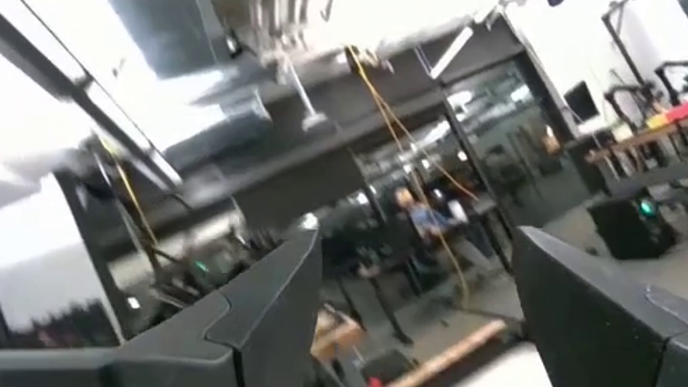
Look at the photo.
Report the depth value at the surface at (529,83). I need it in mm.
around 5513 millimetres
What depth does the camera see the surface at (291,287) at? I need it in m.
around 0.081 metres
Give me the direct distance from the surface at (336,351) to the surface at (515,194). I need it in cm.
around 428.6 centimetres
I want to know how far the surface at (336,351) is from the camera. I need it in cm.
around 143.9 centimetres
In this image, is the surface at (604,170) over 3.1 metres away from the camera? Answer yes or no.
yes
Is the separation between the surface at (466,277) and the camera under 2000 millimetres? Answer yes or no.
no
